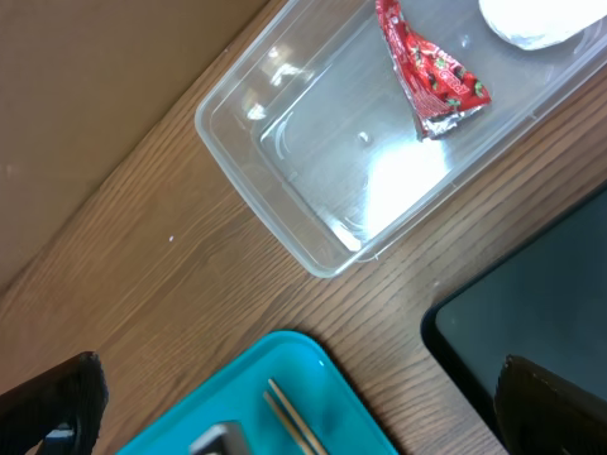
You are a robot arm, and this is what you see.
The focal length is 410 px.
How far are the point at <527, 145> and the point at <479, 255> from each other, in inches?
4.2 inches
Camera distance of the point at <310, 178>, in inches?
16.8 inches
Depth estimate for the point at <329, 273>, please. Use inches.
12.3 inches
